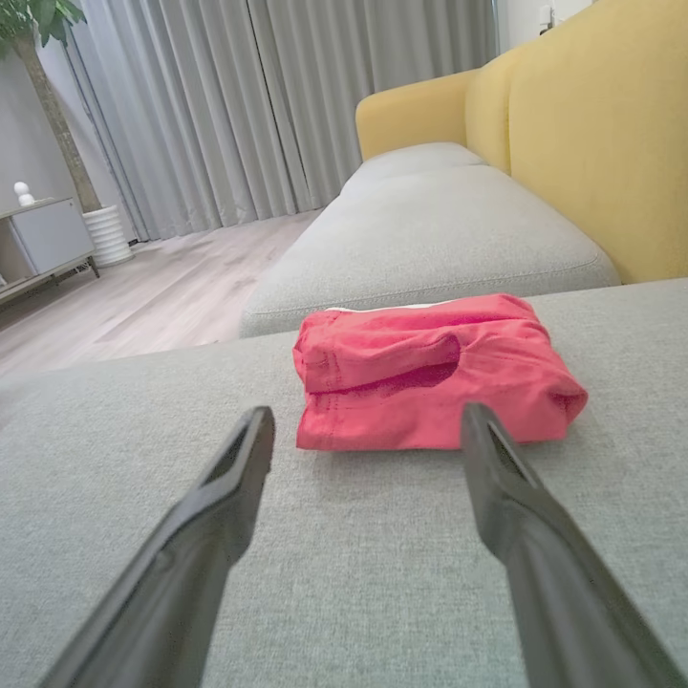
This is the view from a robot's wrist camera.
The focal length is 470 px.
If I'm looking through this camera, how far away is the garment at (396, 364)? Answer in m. 0.237 m
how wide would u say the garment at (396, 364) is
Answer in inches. 5.1 in
